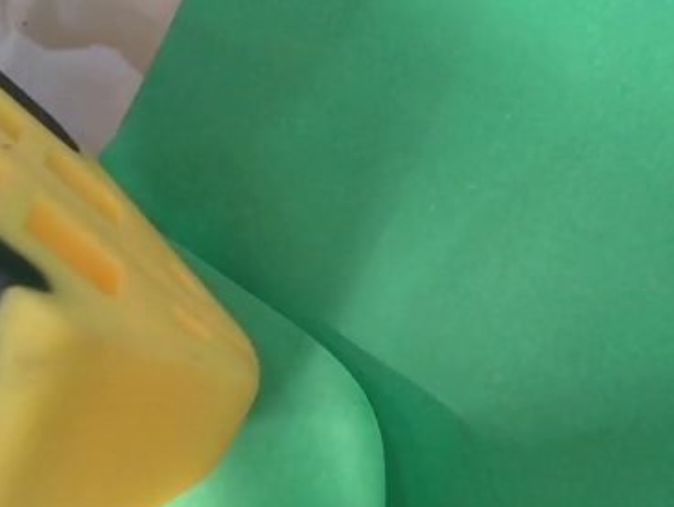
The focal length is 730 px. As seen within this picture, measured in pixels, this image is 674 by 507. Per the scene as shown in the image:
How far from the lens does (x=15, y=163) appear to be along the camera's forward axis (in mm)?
64

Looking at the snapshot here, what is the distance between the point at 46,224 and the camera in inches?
2.46

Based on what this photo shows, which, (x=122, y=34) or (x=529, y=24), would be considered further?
(x=122, y=34)

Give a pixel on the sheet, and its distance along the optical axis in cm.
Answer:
(621,181), 8.2 cm

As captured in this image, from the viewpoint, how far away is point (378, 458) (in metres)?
0.09

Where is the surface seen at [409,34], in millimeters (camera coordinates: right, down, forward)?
(9, -27, 91)

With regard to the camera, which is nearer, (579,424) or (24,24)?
(579,424)

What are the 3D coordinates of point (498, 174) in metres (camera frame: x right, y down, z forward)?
(0.019, -0.009, 0.087)

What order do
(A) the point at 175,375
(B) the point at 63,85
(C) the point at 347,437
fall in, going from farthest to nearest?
(B) the point at 63,85, (C) the point at 347,437, (A) the point at 175,375

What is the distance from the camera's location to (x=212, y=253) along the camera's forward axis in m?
0.10

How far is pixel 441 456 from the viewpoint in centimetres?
8.9

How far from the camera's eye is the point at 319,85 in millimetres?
95

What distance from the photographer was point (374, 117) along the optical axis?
0.303 feet

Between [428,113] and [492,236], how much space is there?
0.056 ft

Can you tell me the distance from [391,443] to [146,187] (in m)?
0.05

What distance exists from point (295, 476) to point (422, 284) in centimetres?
2.9

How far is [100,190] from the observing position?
8.1 cm

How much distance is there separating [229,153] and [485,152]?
3.5 centimetres
